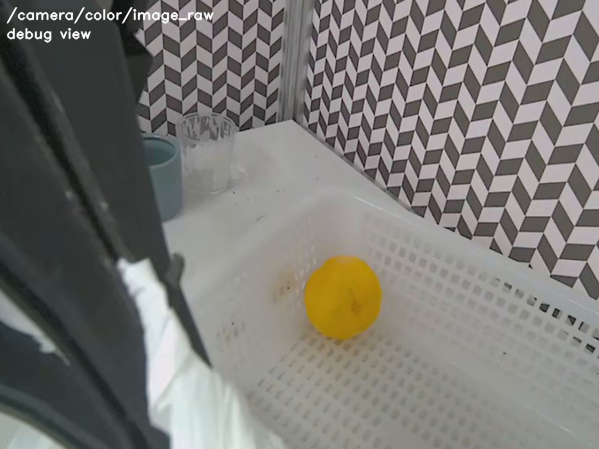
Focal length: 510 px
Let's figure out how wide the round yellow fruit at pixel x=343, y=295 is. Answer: 7.3 centimeters
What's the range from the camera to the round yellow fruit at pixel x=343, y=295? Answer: 46.8 centimeters
